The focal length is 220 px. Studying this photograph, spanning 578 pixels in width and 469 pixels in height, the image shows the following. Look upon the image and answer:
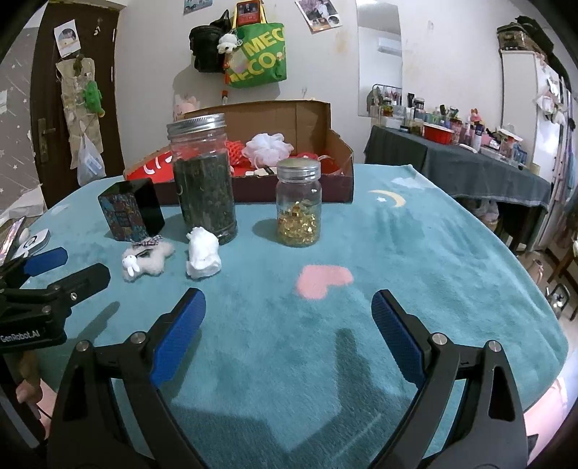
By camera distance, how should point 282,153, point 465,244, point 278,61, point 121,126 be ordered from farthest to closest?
point 121,126 > point 278,61 > point 282,153 > point 465,244

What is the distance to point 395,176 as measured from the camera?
0.417 metres

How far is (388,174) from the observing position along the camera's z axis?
429 mm

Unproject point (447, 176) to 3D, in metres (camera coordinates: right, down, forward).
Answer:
(0.621, -0.208, 0.686)

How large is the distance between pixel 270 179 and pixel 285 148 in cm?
19.3

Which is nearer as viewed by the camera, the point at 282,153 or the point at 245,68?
the point at 282,153

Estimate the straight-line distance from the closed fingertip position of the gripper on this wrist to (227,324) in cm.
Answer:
5.2

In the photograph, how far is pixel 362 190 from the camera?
13.51 inches

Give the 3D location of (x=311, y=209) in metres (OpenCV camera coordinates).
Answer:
(0.022, -0.019, 0.203)

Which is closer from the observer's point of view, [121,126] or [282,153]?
[282,153]

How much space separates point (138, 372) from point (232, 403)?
0.068 metres

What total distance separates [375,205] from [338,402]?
25.9 centimetres

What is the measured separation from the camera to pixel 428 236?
222mm

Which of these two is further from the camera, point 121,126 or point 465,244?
point 121,126

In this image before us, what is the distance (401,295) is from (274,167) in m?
0.313

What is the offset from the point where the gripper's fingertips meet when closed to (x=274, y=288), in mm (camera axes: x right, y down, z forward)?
(-12, 9, 41)

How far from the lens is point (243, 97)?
116.9 cm

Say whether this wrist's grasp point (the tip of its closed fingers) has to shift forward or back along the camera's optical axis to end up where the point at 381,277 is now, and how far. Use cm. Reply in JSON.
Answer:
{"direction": "forward", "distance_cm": 4.5}

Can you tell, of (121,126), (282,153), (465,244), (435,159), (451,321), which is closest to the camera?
(451,321)

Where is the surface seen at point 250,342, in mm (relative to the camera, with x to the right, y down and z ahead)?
(-24, 72, 128)

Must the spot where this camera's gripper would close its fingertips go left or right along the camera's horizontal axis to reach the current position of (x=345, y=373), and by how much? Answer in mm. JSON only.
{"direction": "right", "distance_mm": 33}

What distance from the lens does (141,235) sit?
0.735 feet

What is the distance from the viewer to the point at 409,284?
0.163 m

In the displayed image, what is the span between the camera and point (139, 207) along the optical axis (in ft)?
0.669

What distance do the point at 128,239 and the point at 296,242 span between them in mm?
208

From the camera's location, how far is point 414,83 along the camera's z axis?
40.66 inches
